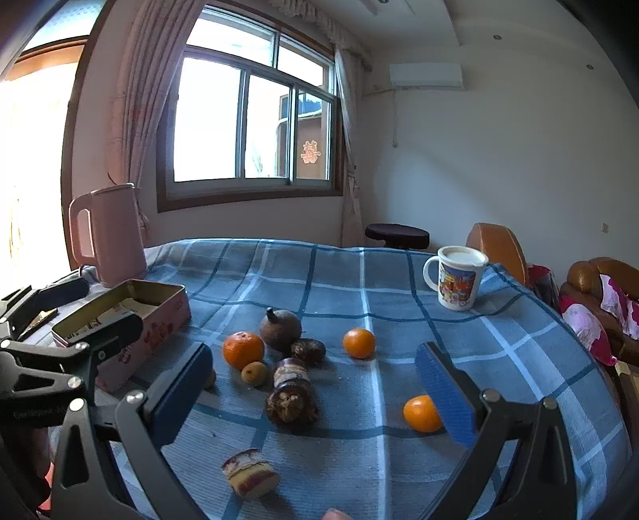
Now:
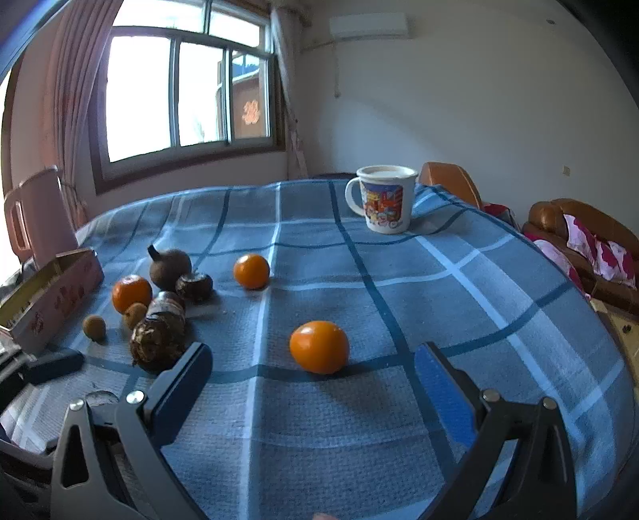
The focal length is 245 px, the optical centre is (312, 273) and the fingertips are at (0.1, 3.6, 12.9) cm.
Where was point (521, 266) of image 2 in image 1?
[560, 352]
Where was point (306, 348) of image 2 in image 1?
[417, 415]
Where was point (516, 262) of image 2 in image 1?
[557, 347]
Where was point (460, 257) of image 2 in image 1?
[515, 340]
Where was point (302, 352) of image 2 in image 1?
[415, 417]
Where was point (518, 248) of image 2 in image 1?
[560, 335]
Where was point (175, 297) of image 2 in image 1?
[300, 363]
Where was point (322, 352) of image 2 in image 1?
[430, 418]
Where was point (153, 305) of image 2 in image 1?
[285, 370]
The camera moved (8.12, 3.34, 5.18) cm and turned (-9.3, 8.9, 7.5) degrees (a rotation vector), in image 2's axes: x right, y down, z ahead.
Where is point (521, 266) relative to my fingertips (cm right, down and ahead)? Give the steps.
Match in image 1: (560, 352)
Lens distortion: too large to triangulate
Estimated depth ≈ 18.2 cm
Right of the camera ≈ 21.5 cm
Down from the camera ≈ -0.8 cm
From the fingertips = (right, down, depth) - fingertips = (21.5, -0.8, 18.2) - (0.1, 3.6, 12.9) = (21.4, -4.4, 5.3) cm
Between the fingers? no
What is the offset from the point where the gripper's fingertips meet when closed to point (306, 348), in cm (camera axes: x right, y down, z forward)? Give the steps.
Match in image 1: (417, 415)
Lens distortion: too large to triangulate
Estimated depth ≈ 14.3 cm
Right of the camera = (x - centre x) * depth / focal length = (306 - 312) * 14.3 / 245 = -0.4 cm
Down from the camera = (y - centre y) * depth / focal length = (348 - 273) * 14.3 / 245 = 4.4 cm
From the fingertips = (right, down, depth) - fingertips = (-0.4, 4.4, 14.3) - (0.1, 3.6, 12.9) = (-0.5, 0.8, 1.4) cm
Between the fingers? maybe
